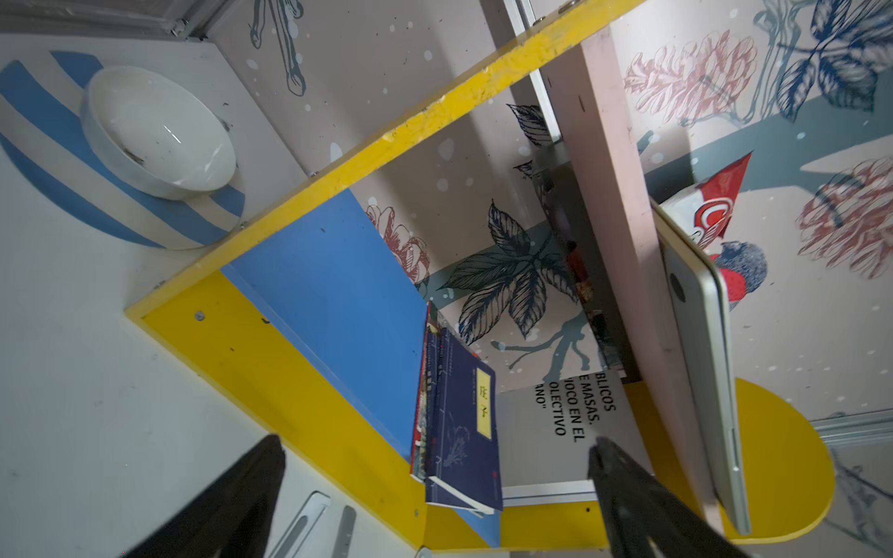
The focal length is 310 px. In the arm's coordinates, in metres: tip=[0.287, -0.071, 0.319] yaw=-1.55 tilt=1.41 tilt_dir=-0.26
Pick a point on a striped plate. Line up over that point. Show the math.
Striped plate: pixel (82, 184)
Spot straight below the gripper: (36, 533)
Error right in the picture: about -0.124 m (measured parallel to the ground, though from here the point appears right of the landing spot)
Error up in the picture: about 0.221 m
Picture right, in the arm's axes = (cos(yaw), sin(yaw)) = (cos(-1.55), sin(-1.55)) = (0.021, -1.000)
Picture up, in the arm's axes = (-sin(yaw), cos(yaw)) = (1.000, 0.021)
Move = error right * picture right + error up * picture up = -0.124 * (0.021, -1.000) + 0.221 * (1.000, 0.021) = (0.218, 0.129) m
New position = tip + move = (0.287, -0.071) + (0.218, 0.129) = (0.505, 0.058) m
Distance to move = sqrt(0.218^2 + 0.129^2) = 0.253 m
Lined up to begin with (within 0.02 m)? 0.253 >= 0.02, so no
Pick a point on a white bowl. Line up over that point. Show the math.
White bowl: pixel (156, 136)
Spot straight below the gripper: (36, 533)
Error right in the picture: about -0.121 m (measured parallel to the ground, though from here the point appears right of the landing spot)
Error up in the picture: about 0.304 m
Picture right, in the arm's axes = (cos(yaw), sin(yaw)) = (cos(-1.55), sin(-1.55)) = (0.021, -1.000)
Picture up, in the arm's axes = (-sin(yaw), cos(yaw)) = (1.000, 0.021)
Move = error right * picture right + error up * picture up = -0.121 * (0.021, -1.000) + 0.304 * (1.000, 0.021) = (0.301, 0.127) m
New position = tip + move = (0.287, -0.071) + (0.301, 0.127) = (0.588, 0.056) m
Distance to move = sqrt(0.301^2 + 0.127^2) = 0.327 m
Lined up to begin with (within 0.02 m)? 0.327 >= 0.02, so no
